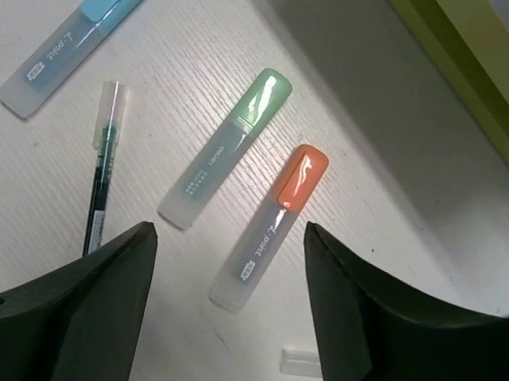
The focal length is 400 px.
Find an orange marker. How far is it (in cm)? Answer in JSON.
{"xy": [245, 266], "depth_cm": 25.4}
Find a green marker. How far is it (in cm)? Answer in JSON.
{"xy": [270, 89], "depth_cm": 25.7}
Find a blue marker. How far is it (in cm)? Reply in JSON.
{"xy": [104, 9], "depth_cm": 24.8}
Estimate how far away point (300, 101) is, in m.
0.277
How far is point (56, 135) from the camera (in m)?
0.255
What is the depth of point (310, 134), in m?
0.276
